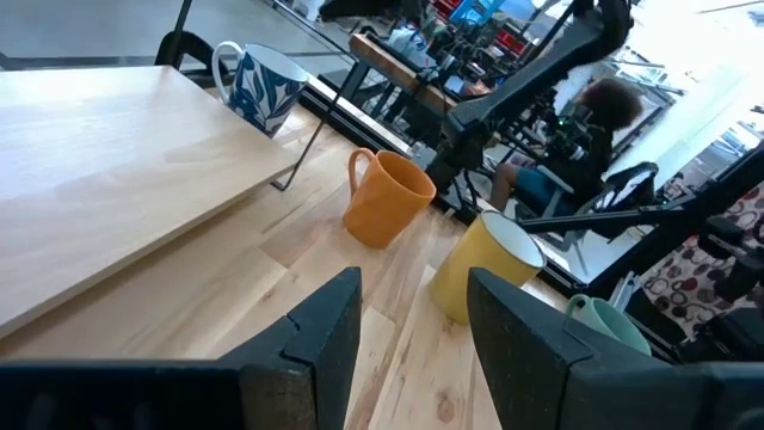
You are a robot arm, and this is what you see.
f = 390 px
**Question:** Along the gripper frame's vertical axis, how far is the blue mug at (x=271, y=78) from where the gripper points (centimeters)?
**Answer:** 6 centimeters up.

**Question:** Please report the left/right offset of the blue mug at (x=271, y=78) from the gripper. Report lengths in centimeters.
**Answer:** 15 centimeters to the left.

**Question:** tcp to the orange mug at (x=394, y=195) along the approach axis, how far
Report lengths in centimeters.
**Answer:** ~33 centimeters.

**Question:** The blue mug at (x=271, y=78): still ahead of the fingertips after they advance 26 centimeters in the direction they face? True or false?
**Answer:** True.

